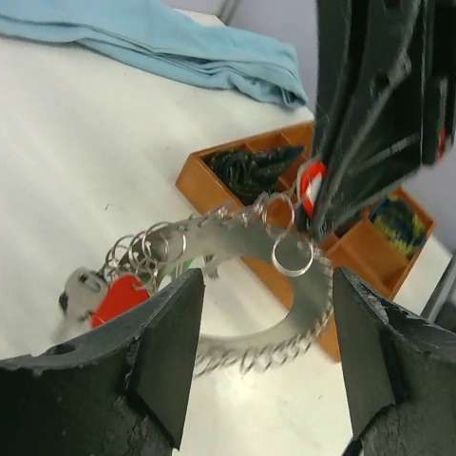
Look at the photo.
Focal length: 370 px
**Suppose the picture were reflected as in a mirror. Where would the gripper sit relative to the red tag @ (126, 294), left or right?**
left

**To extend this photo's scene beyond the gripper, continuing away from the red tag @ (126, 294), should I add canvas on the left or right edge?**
right

